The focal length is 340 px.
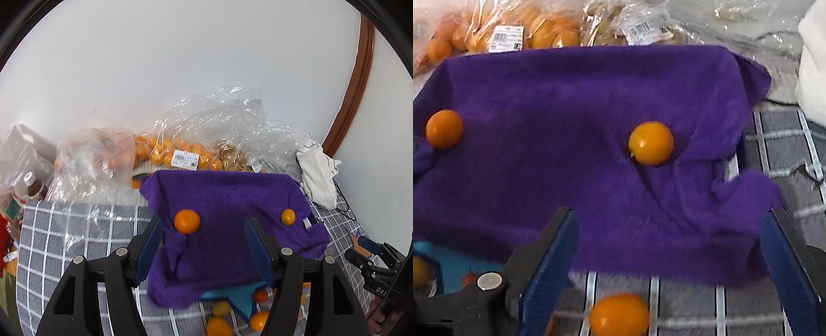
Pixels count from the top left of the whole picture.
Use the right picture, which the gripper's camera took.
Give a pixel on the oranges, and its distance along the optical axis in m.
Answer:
(651, 143), 0.257 m

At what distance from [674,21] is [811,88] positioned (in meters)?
0.17

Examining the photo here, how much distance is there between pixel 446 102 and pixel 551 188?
0.613 ft

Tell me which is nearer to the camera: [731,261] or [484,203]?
[731,261]

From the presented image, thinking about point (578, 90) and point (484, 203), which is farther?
point (578, 90)

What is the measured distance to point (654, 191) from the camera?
25.8cm

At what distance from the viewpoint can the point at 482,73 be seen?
35.9 centimetres

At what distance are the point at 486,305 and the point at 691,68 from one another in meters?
0.29

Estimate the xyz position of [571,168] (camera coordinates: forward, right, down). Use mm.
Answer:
(284, -40, 0)

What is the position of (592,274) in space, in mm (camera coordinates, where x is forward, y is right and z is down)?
(229, -20, 74)

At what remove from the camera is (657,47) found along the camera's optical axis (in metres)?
0.32

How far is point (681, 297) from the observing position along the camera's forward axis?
211mm

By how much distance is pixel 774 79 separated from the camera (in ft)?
1.06

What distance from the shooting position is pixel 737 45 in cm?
35.3

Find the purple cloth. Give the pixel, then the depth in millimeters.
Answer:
(574, 137), 305 millimeters

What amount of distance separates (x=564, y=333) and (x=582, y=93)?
0.23 meters

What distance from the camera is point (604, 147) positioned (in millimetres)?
290

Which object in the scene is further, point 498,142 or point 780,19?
point 780,19

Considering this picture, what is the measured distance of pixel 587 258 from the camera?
0.22m
